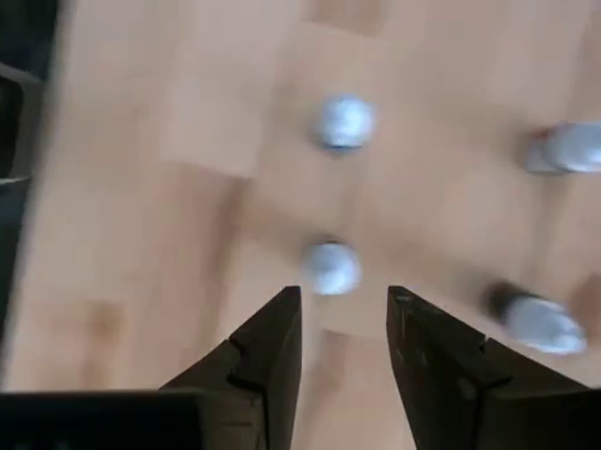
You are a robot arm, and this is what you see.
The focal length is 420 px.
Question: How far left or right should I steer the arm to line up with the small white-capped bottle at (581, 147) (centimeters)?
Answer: Close to 8.0 cm right.

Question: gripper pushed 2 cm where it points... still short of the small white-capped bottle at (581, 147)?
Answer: yes

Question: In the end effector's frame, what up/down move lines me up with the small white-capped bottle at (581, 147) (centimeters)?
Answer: Move the gripper 3.4 cm up.

